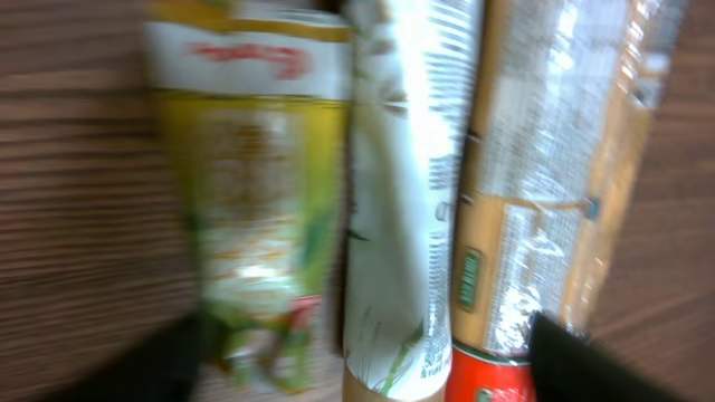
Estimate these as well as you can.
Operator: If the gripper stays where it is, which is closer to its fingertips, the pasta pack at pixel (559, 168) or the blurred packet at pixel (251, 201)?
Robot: The blurred packet.
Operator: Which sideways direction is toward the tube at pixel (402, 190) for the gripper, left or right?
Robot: Right.
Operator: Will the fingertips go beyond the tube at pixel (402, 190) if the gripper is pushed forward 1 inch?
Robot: No.
